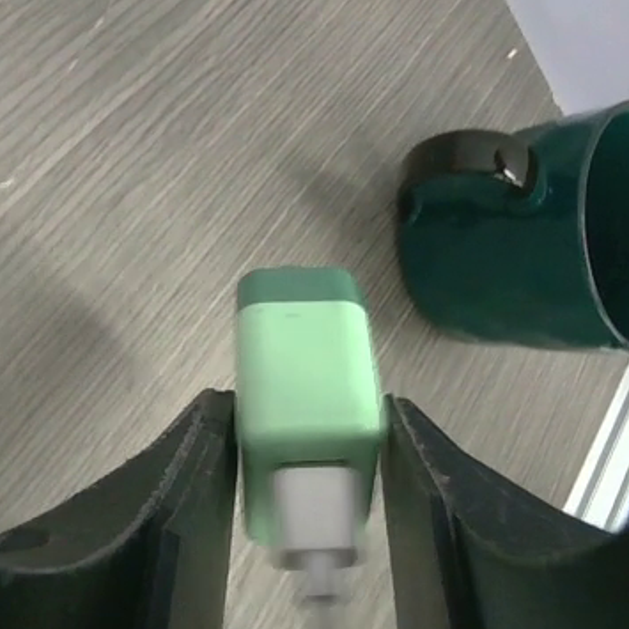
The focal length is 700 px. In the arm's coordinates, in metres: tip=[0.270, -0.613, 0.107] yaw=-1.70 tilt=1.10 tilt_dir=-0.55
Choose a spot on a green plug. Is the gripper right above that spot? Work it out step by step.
Green plug: at (309, 362)
Where the gripper would land: (141, 397)
Gap right in the picture ≈ -0.009 m (measured in the arm's xy plane; from this camera angle, the point appears right of the landing spot)
Gap up in the picture ≈ 0.010 m
Picture right, in the arm's axes = (cos(yaw), sin(yaw)) = (cos(-1.70), sin(-1.70)) = (-0.129, -0.992)
Picture up, in the arm's axes = (-sin(yaw), cos(yaw)) = (0.992, -0.129)
Move = gap right * picture right + gap up * picture up = -0.009 * (-0.129, -0.992) + 0.010 * (0.992, -0.129) = (0.011, 0.008) m
Target = tip + move = (0.270, -0.613) + (0.011, 0.008) = (0.281, -0.605) m
Distance to move = sqrt(0.011^2 + 0.008^2) = 0.014 m
Lined up (within 0.02 m)? 0.014 < 0.02, so yes
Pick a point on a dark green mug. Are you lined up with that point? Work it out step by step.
Dark green mug: at (544, 240)
Where the gripper would land: (141, 397)
Gap right in the picture ≈ 0.104 m
Gap up in the picture ≈ 0.051 m
Picture right, in the arm's axes = (cos(yaw), sin(yaw)) = (cos(-1.70), sin(-1.70)) = (-0.129, -0.992)
Picture up, in the arm's axes = (-sin(yaw), cos(yaw)) = (0.992, -0.129)
Move = gap right * picture right + gap up * picture up = 0.104 * (-0.129, -0.992) + 0.051 * (0.992, -0.129) = (0.037, -0.110) m
Target = tip + move = (0.270, -0.613) + (0.037, -0.110) = (0.307, -0.723) m
Distance to move = sqrt(0.037^2 + (-0.110)^2) = 0.116 m
Lined up (within 0.02 m)? 0.116 >= 0.02, so no
